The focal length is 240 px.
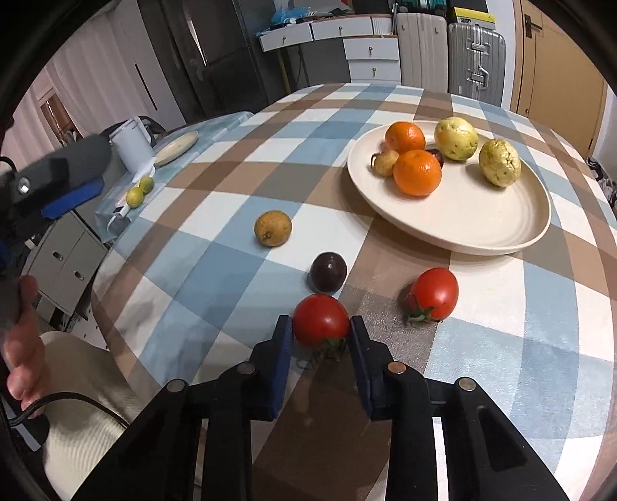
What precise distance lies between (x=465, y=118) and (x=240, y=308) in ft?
1.43

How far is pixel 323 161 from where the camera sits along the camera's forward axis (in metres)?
0.25

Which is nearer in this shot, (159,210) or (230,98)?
(159,210)

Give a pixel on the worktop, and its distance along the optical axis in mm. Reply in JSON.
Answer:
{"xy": [231, 162], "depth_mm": 293}

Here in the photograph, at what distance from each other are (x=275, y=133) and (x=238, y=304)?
287mm

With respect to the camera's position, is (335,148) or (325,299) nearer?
(325,299)

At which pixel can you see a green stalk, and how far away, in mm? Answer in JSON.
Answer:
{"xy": [421, 315], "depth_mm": 118}

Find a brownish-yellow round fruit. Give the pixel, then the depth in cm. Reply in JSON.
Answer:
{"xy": [273, 227], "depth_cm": 16.8}

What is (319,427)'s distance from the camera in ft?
0.35

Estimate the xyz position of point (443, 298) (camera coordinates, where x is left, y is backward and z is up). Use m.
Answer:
(-0.066, -0.113, -0.017)

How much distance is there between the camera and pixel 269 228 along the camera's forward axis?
168 millimetres

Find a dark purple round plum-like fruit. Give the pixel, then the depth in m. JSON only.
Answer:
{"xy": [329, 272], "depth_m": 0.140}

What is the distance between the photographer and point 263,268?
175mm

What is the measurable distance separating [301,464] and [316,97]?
1.904ft

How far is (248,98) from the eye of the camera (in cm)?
162.1

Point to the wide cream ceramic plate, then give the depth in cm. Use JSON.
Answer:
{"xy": [463, 227], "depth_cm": 16.1}

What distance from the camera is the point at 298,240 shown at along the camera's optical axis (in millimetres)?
186

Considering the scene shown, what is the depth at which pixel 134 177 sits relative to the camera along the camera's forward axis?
0.57 m

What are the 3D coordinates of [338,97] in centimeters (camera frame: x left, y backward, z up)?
(-3.7, -39.6, 34.7)

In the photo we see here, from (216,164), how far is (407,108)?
32.9cm

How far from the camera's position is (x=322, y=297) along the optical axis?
0.405 ft

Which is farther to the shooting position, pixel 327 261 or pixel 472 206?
pixel 472 206
